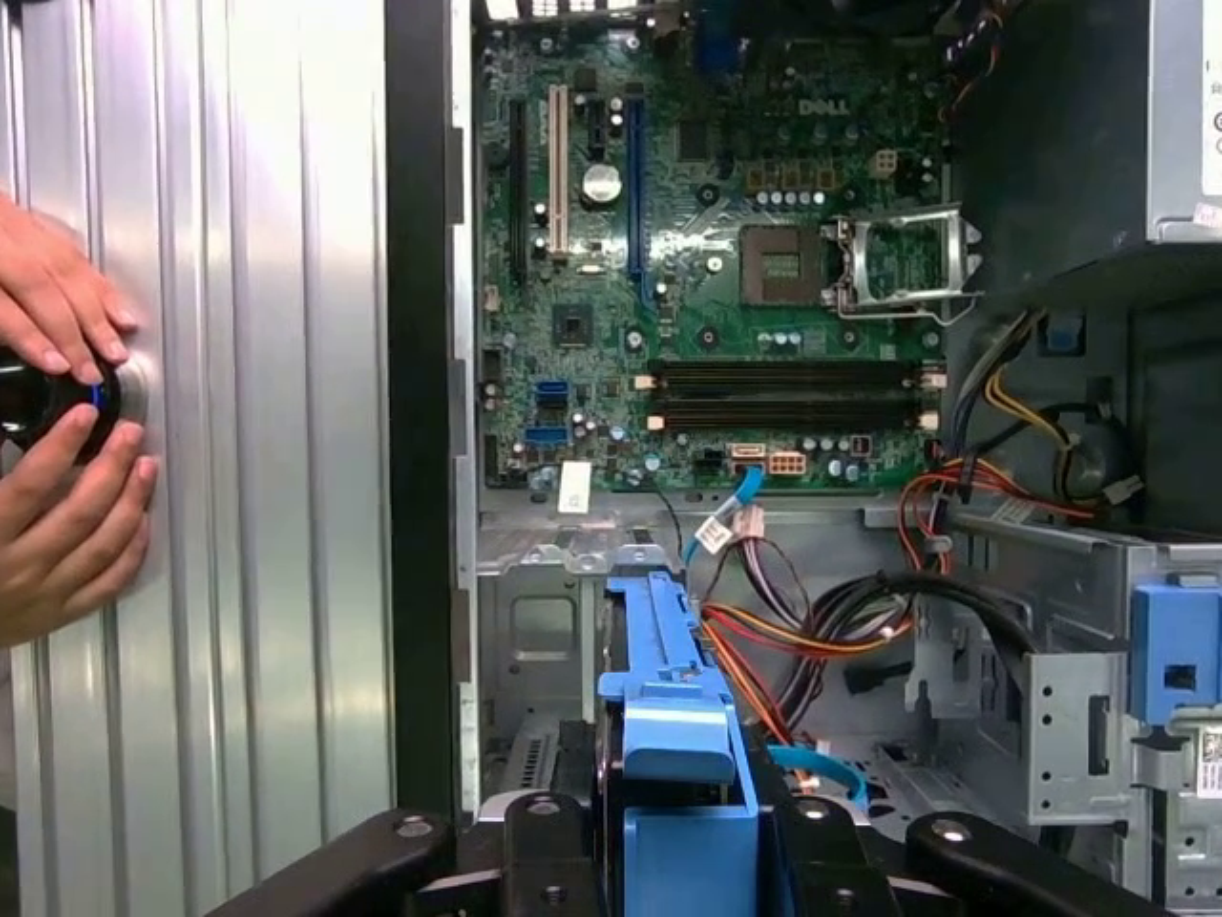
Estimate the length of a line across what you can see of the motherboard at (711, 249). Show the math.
Actual size ≈ 23.5 cm
Edge pixels: (711, 41), (711, 488)
Size in the image = 488 − 41 = 447 px
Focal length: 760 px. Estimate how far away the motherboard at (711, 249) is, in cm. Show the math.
Distance from the camera = focal length × actual size / size in the image = 760 × 23.5 / 447 = 40.0 cm
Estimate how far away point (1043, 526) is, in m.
0.311
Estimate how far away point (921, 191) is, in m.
0.397
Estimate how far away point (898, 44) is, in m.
0.393
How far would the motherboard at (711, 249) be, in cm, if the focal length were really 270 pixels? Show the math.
Distance from the camera = focal length × actual size / size in the image = 270 × 23.5 / 447 = 14.2 cm
